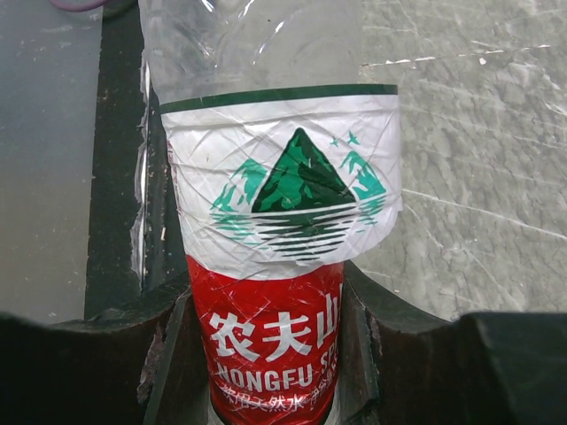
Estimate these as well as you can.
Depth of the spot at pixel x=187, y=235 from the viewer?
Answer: 8.2 cm.
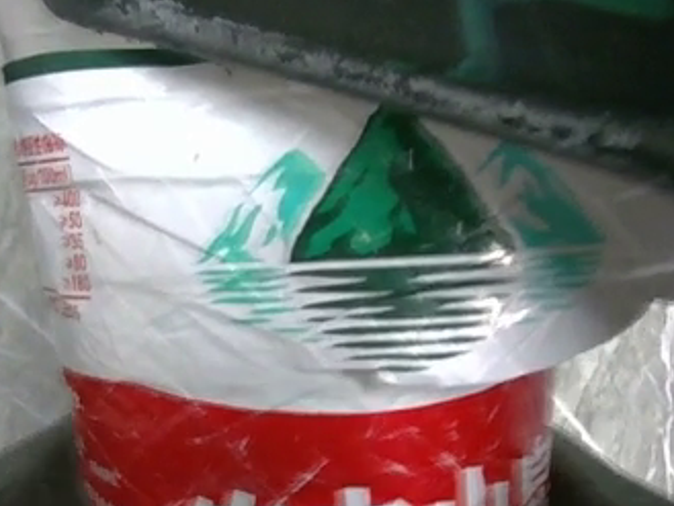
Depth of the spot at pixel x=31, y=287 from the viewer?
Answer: 27.4 cm.
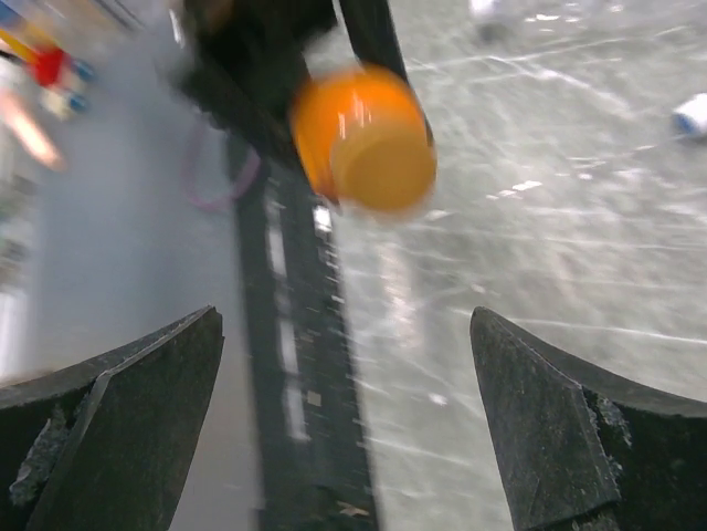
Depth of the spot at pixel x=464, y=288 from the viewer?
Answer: 40.8 cm.
